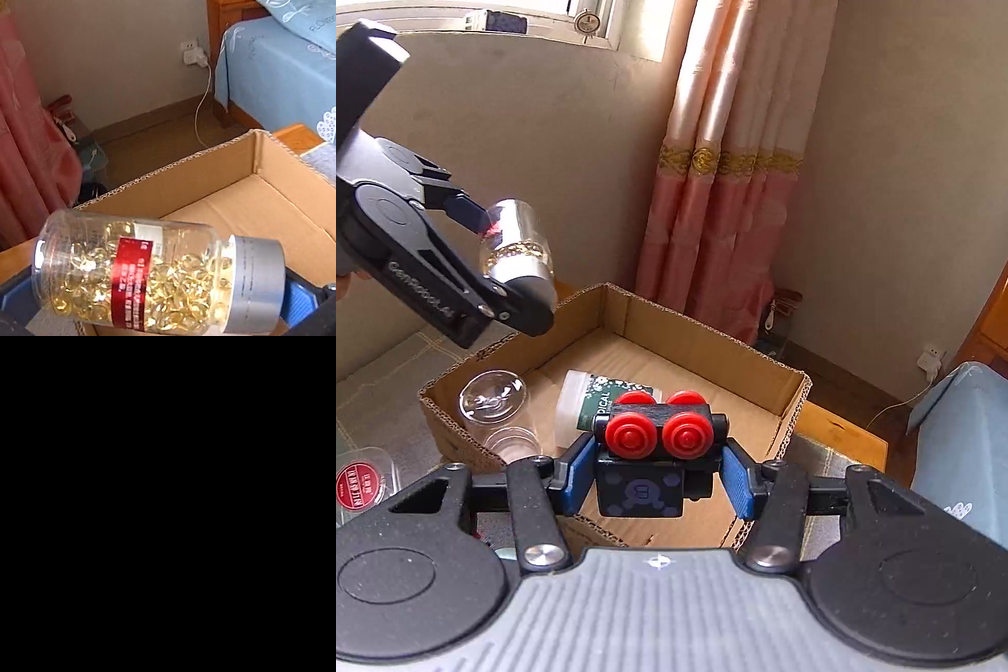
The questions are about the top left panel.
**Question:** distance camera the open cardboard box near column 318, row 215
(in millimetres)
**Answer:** 330 mm.

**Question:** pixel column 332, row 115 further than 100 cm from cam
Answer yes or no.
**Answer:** No.

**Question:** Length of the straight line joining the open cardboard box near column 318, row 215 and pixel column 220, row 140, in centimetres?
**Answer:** 105.2 cm.

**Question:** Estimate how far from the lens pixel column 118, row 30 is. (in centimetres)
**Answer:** 121.9 cm.

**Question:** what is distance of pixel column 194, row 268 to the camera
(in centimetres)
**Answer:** 11.6 cm.

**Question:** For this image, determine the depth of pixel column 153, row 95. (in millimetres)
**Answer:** 1445 mm.

